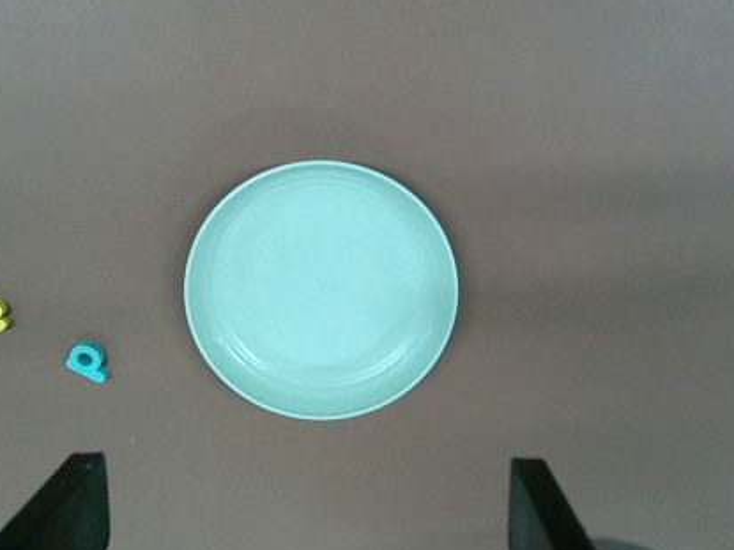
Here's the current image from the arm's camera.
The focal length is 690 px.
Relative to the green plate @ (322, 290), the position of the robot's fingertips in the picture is lower.
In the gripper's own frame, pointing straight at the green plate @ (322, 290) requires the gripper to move down.
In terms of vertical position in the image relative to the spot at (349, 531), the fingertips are further up.
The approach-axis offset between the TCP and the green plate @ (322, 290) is 353 millimetres.
